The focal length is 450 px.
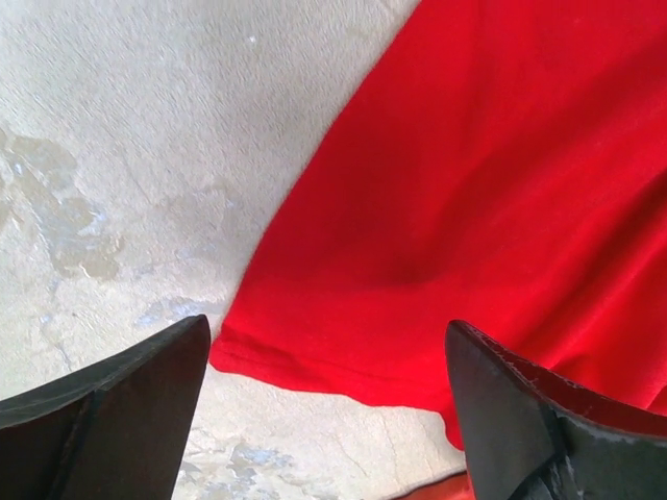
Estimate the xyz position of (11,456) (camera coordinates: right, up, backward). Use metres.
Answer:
(-0.044, -0.028, -0.062)

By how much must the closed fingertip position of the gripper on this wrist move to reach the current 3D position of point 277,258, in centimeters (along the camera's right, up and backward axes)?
(-1.7, 2.2, -1.1)

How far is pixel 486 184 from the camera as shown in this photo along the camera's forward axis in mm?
137

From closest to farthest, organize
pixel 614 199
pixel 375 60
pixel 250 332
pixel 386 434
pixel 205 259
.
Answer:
pixel 375 60 < pixel 614 199 < pixel 205 259 < pixel 250 332 < pixel 386 434

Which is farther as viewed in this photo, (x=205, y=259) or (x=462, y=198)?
(x=205, y=259)

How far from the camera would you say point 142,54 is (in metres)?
0.119

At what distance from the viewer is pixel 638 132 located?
0.405ft

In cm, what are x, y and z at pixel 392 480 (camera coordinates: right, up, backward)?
(3.6, -14.3, -27.5)

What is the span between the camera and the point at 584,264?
15.4 cm

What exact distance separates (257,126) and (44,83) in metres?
0.059

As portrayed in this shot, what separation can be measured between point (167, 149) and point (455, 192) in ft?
0.292

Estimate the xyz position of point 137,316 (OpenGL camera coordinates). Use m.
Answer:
(-0.080, -0.027, -0.185)

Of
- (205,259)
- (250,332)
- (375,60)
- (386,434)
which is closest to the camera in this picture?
(375,60)

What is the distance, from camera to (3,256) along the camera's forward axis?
0.167m

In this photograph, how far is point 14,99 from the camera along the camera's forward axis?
0.420 ft

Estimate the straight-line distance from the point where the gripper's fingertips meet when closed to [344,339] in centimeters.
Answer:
3.9

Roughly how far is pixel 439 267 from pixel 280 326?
0.067 m

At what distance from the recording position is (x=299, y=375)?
0.665 ft

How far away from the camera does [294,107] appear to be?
12.6 cm

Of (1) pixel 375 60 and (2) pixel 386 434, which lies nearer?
(1) pixel 375 60

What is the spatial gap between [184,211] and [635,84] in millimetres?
137

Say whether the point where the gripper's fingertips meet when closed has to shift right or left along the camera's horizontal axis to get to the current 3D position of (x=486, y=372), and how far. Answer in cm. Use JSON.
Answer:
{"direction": "right", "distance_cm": 3.7}

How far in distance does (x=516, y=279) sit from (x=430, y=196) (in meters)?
0.050

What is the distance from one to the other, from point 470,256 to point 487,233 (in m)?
0.011

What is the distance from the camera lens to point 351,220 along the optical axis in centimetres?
14.8

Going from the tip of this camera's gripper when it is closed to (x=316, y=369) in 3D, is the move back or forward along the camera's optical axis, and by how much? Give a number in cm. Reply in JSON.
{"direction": "forward", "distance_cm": 5.1}

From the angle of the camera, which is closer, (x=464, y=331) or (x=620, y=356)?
(x=464, y=331)
